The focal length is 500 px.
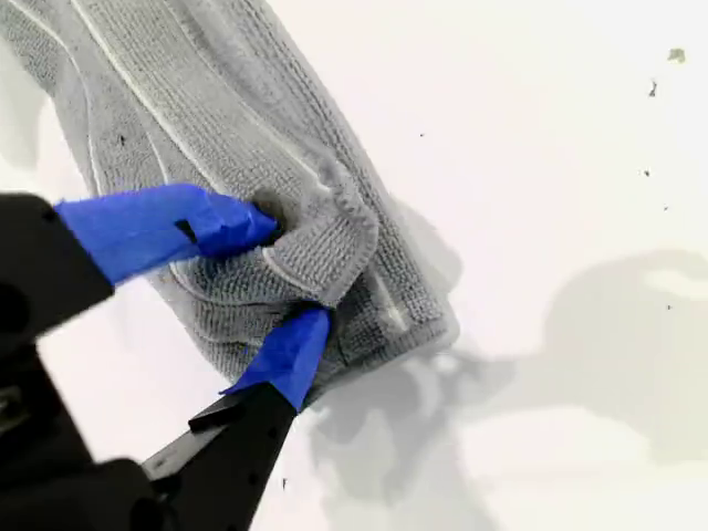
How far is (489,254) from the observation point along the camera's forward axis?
15.0 centimetres

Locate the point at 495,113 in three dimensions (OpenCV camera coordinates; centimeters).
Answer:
(3.9, -4.4, 14.4)

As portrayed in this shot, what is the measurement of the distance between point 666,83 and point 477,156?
50 millimetres

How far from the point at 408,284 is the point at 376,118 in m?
0.053

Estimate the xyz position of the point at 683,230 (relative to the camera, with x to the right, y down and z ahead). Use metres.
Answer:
(0.085, -0.009, 0.131)

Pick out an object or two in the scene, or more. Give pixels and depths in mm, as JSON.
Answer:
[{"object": "tabletop", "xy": [531, 134], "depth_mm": 141}, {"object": "towel", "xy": [199, 101], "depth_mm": 158}]

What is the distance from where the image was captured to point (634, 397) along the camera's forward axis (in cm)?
14.1

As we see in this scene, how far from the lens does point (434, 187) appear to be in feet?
0.504

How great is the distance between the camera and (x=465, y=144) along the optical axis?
148 millimetres

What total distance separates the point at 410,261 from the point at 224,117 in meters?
0.074

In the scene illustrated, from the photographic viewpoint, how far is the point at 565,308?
14.5cm

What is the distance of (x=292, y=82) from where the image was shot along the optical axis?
15.4cm

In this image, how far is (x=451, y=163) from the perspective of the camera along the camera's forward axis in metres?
0.151

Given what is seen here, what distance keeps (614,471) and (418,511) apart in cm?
6.4

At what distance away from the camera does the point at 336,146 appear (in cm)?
15.3
